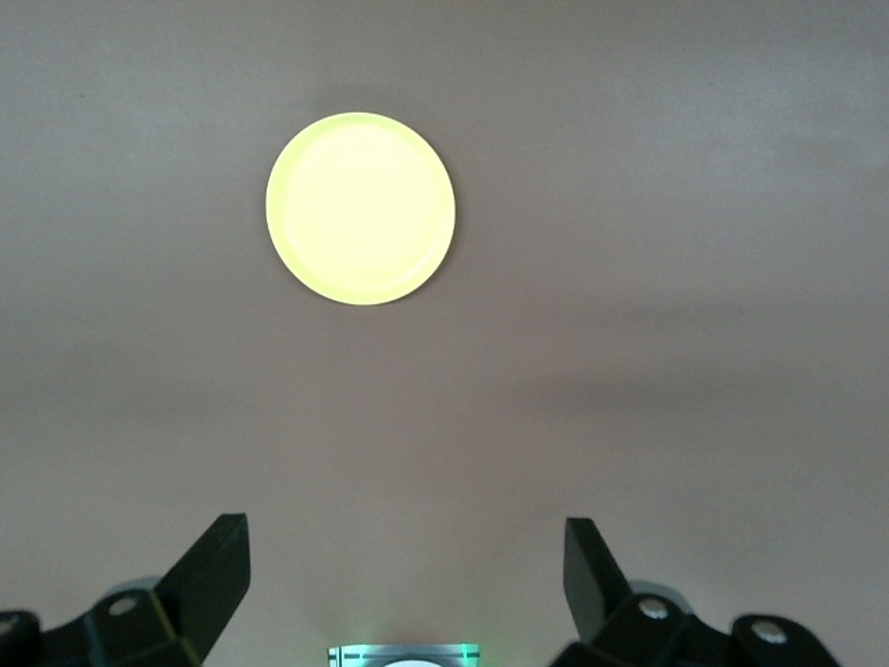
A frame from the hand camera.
**Question:** What move in the gripper's own frame would carry the fingertips to the yellow plate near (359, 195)? Round it.
**Answer:** Left 0.07 metres, up 0.16 metres, forward 0.39 metres

